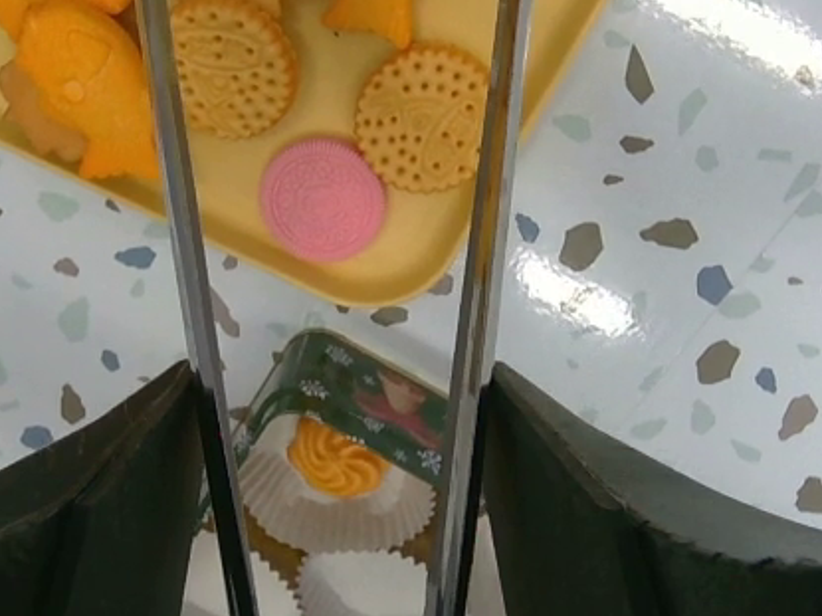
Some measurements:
(1) Which side of the round lattice biscuit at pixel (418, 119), left or right from the camera's view, is nearer to the orange fish-shaped cookie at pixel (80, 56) for a hand to reach in?
Solution: left
(2) From the camera's view, a person staring at the round lattice biscuit hears 'look at the orange fish-shaped cookie'. Which way do they turn, right or left?
Solution: left
